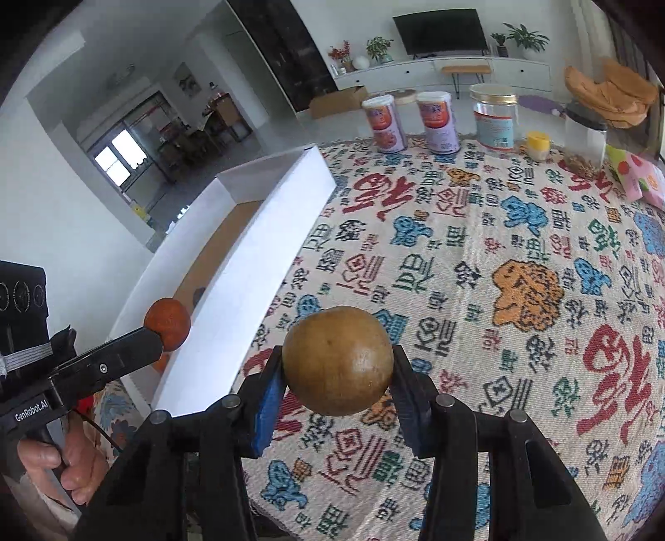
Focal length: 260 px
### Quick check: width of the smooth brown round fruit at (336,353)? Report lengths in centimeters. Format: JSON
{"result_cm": 4.7}

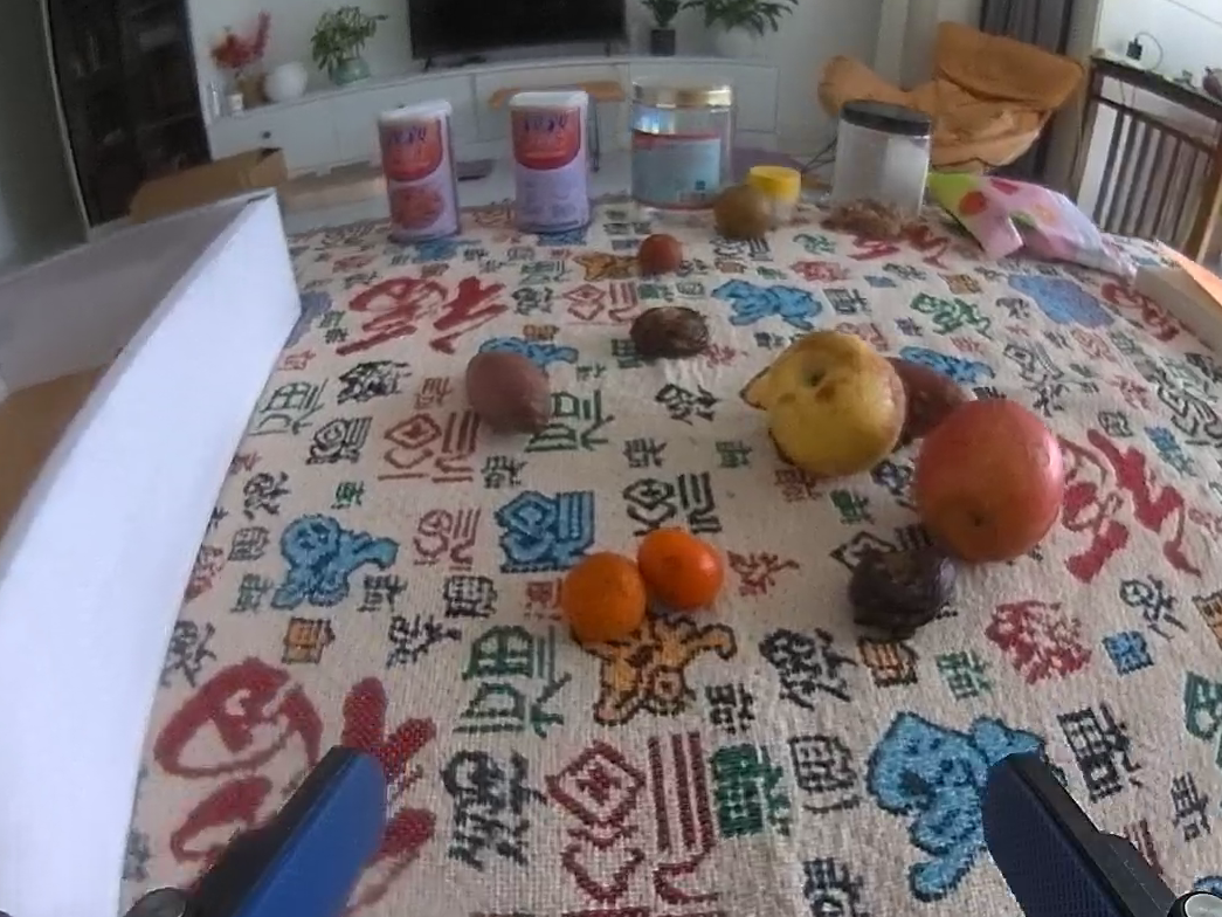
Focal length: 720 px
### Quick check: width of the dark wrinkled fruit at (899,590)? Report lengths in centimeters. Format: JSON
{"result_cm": 3.9}

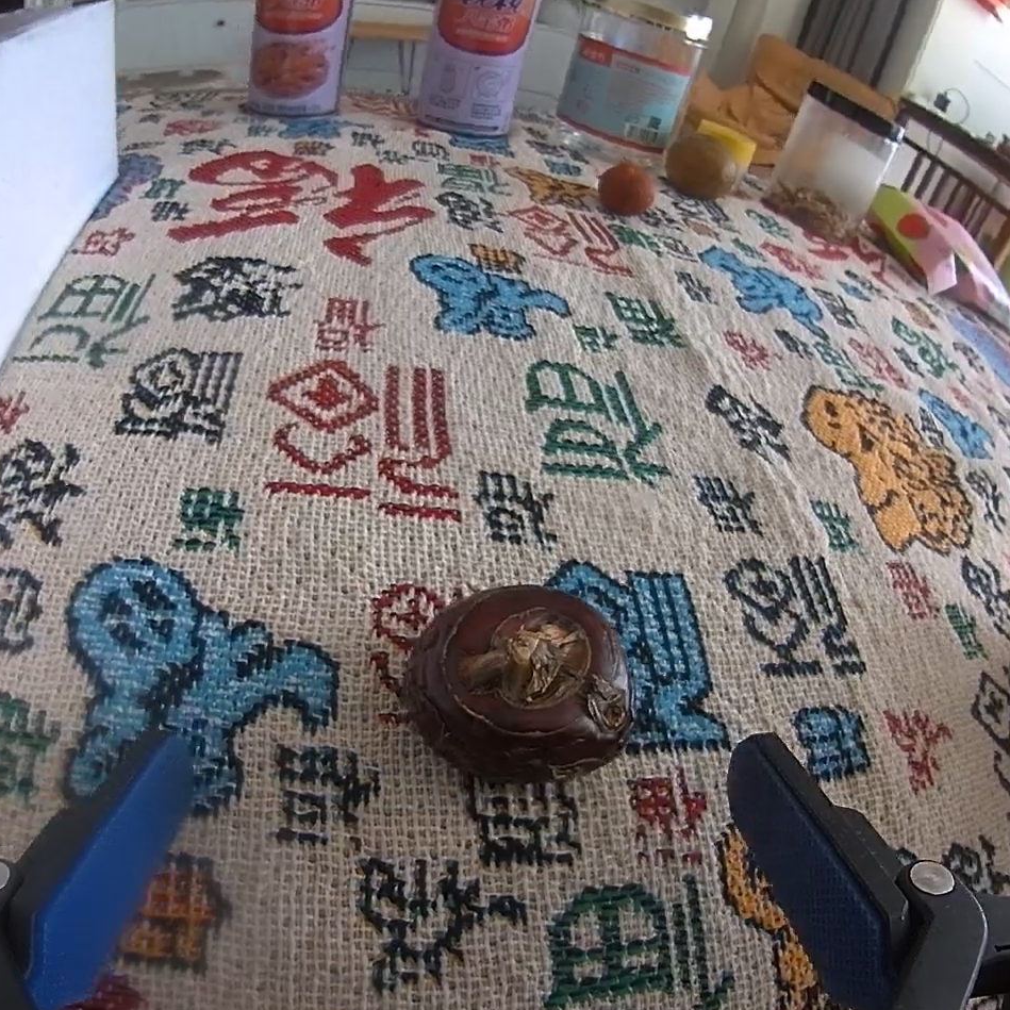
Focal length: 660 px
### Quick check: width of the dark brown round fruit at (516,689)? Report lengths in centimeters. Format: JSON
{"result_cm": 4.2}

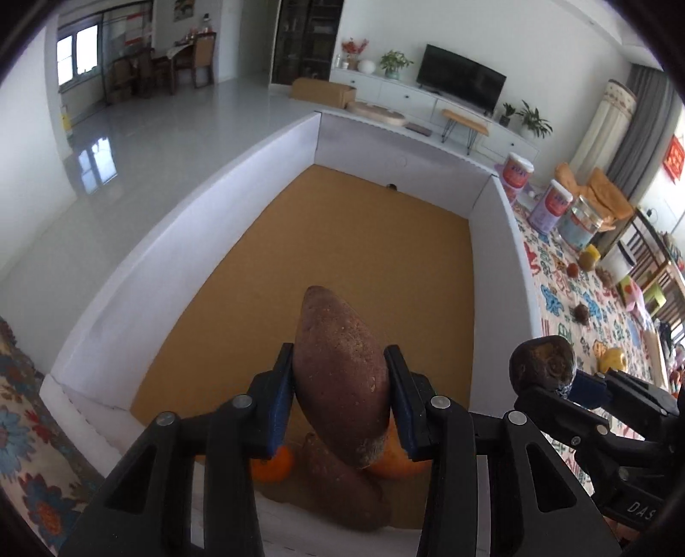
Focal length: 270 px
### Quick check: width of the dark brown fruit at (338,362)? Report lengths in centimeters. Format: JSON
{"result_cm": 3.6}

